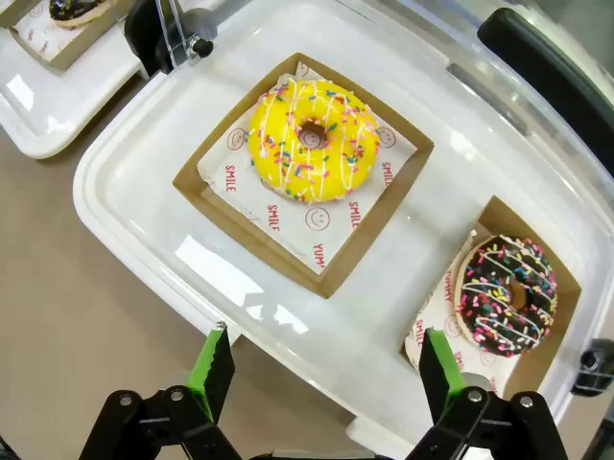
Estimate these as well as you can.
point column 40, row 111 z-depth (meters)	0.240
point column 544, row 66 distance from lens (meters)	0.070
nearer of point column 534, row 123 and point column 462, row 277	point column 462, row 277
